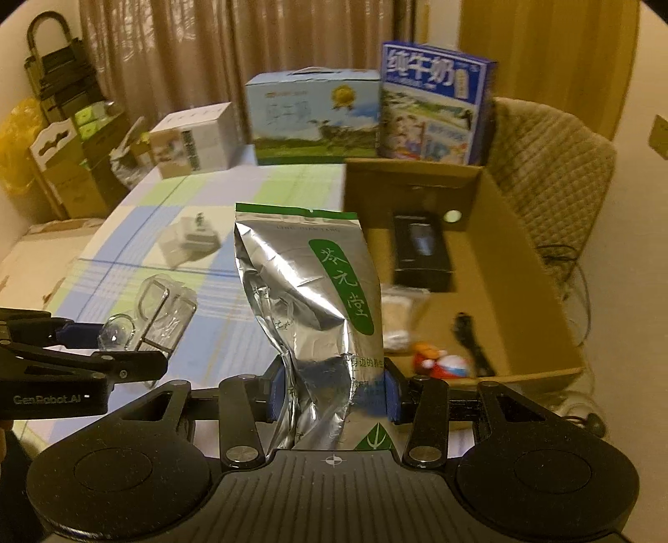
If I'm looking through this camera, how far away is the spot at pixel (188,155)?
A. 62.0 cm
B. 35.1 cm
A. 62.0 cm
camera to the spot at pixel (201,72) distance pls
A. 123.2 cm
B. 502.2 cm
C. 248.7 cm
A. 123.2 cm
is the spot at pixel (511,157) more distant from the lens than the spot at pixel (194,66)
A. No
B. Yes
A. No
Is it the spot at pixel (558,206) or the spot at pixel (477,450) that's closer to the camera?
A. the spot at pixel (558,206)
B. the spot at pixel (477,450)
B. the spot at pixel (477,450)
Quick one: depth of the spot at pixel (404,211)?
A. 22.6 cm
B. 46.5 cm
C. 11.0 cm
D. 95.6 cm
B. 46.5 cm
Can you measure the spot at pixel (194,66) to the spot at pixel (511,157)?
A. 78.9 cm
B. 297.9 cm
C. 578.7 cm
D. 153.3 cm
D. 153.3 cm
